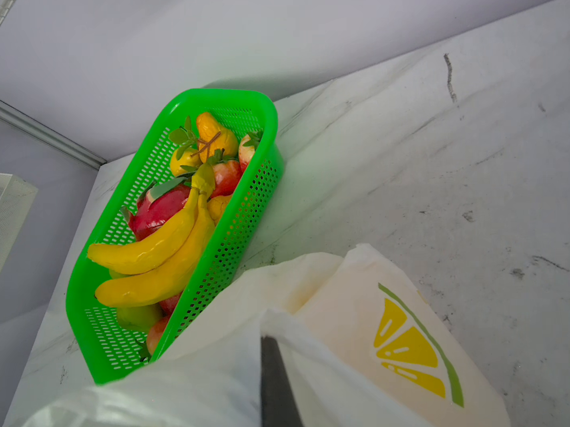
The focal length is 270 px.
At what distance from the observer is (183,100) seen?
42.2 cm

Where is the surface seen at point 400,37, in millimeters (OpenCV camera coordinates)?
(152, -222, 370)

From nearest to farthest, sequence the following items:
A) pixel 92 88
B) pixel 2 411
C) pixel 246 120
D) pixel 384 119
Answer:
pixel 384 119 < pixel 246 120 < pixel 92 88 < pixel 2 411

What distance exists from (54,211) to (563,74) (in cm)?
94.5

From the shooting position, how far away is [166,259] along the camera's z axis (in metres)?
0.297

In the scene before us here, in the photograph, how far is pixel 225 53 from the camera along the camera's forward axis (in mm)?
405

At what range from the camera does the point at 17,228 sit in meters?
0.490

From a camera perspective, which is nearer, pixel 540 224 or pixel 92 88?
pixel 540 224

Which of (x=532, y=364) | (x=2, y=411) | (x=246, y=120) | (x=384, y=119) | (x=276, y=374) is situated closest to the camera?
(x=276, y=374)

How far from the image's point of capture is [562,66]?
28.3 centimetres

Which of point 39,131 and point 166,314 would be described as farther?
point 39,131

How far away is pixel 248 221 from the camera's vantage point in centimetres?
34.0

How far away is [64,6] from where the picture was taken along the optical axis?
1.143ft

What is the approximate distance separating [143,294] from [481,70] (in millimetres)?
449

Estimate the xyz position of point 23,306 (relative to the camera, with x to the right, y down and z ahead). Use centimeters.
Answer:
(-61.4, 20.6, 57.6)

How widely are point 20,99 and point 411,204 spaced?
802 millimetres

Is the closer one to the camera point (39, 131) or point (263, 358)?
point (263, 358)

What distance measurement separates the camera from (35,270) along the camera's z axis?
599mm

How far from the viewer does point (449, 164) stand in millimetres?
299

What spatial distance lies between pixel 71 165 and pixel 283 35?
679mm

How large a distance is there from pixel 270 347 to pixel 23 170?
828 mm

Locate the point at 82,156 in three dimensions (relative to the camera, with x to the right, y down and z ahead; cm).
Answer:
(-57.6, -15.2, 69.8)

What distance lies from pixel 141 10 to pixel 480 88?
0.441m
